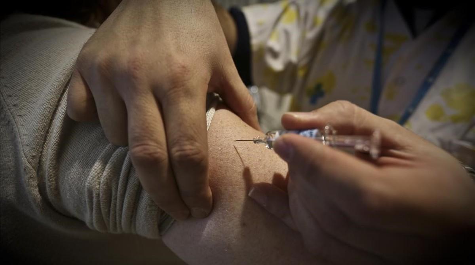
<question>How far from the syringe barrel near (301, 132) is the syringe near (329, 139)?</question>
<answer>0.018 meters</answer>
